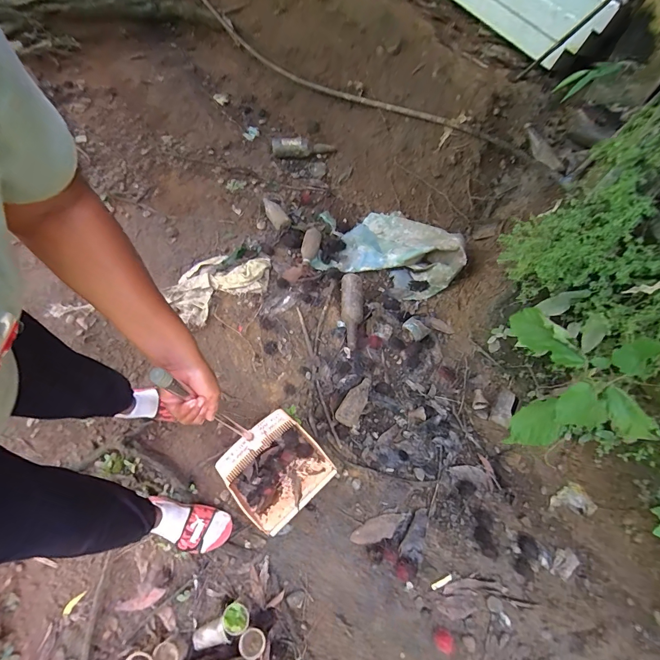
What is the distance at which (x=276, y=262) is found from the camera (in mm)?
1464

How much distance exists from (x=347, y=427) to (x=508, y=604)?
0.663 meters

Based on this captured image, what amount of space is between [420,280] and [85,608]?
4.864 feet

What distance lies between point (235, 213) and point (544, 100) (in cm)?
139.5

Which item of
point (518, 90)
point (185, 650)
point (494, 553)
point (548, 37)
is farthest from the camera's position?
point (548, 37)

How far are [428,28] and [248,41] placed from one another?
40.79 inches

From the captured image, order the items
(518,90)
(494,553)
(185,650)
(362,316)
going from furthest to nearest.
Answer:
(518,90), (362,316), (494,553), (185,650)

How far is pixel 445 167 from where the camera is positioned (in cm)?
154.5

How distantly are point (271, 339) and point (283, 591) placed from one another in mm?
765

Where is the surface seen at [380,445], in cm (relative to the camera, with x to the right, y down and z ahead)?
(16.7, 38.1, 116.3)

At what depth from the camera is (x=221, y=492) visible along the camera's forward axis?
3.519ft

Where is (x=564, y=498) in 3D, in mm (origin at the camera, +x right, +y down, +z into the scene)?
(746, 537, 1114)

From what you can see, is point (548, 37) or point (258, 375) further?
point (548, 37)

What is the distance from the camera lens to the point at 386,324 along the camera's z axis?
1352 millimetres

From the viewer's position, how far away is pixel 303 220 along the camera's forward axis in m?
1.583

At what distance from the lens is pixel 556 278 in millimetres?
812

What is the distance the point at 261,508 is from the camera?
1.022m

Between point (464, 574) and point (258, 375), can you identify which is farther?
point (258, 375)

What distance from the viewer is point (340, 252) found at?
1508 millimetres

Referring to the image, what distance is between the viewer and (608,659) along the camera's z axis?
951 millimetres

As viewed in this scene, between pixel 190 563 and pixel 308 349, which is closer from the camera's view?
pixel 190 563

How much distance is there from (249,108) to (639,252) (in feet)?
6.677

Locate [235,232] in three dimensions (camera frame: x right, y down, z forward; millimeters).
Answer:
(-406, -417, 1550)
